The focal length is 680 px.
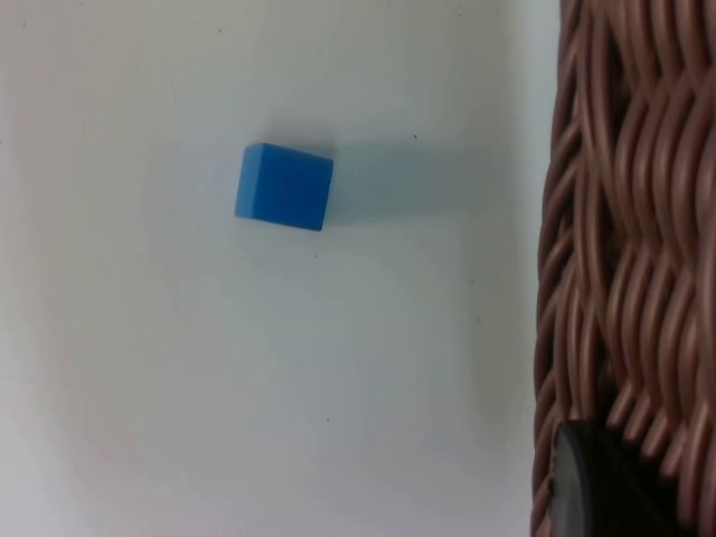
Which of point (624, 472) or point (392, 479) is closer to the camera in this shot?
point (624, 472)

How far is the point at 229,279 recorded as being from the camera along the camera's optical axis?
286 millimetres

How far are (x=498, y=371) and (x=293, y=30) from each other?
18.5cm

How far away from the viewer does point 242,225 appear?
0.939 feet

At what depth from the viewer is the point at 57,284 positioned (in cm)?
26.1

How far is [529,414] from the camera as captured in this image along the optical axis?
349mm

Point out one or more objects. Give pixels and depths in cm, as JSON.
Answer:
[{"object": "smaller blue block", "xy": [284, 187], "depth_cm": 26.2}]

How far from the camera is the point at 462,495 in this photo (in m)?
0.34

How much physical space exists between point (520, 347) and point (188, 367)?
16.3 centimetres

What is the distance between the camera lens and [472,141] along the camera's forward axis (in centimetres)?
32.5

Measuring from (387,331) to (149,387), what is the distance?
0.348 ft

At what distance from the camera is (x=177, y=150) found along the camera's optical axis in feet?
0.90

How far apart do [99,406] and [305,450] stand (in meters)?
0.09

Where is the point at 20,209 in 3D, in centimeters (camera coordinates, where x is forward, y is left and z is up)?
(25.5, 12.6, 2.6)

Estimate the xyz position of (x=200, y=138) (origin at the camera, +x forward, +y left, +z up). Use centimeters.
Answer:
(27.7, 6.5, 5.7)

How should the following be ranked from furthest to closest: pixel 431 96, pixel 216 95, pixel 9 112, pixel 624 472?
pixel 431 96
pixel 216 95
pixel 9 112
pixel 624 472

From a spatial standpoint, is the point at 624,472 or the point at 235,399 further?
the point at 235,399

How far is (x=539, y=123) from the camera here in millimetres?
337
